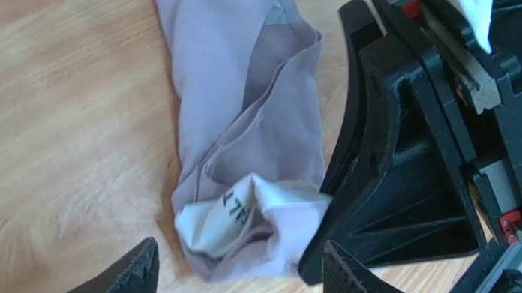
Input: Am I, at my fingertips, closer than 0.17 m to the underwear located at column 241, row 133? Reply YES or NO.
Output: YES
